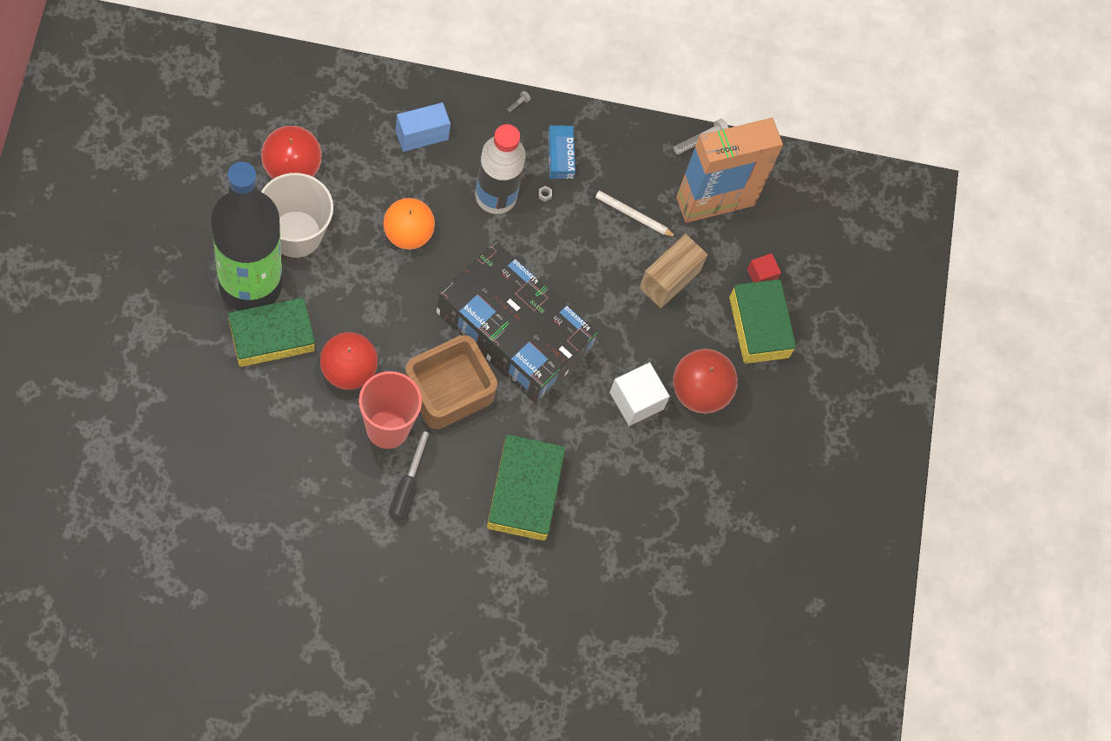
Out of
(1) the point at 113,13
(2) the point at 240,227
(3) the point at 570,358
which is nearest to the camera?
(2) the point at 240,227

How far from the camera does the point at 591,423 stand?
246.4 cm

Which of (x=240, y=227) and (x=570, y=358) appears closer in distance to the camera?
(x=240, y=227)

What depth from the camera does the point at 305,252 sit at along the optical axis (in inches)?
97.68

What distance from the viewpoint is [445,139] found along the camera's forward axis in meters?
2.572

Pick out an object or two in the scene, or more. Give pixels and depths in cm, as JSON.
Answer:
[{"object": "sponge", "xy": [762, 321], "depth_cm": 249.4}, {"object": "block", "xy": [423, 127], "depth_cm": 252.8}]

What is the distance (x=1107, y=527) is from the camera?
3171 millimetres

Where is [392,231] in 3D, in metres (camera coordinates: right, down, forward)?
(-0.197, -0.168, 2.476)

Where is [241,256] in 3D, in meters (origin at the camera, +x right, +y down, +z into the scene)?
(-0.354, -0.129, 2.310)

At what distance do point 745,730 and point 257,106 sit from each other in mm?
973

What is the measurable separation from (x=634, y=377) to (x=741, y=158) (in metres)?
0.290

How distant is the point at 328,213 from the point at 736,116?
3.565 ft

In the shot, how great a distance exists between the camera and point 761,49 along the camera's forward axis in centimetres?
340.3

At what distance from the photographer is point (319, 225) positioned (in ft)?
8.215

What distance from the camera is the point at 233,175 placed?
2.198m

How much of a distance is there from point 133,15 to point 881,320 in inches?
40.03

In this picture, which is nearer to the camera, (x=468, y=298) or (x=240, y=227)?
(x=240, y=227)

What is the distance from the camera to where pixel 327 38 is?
3322 mm
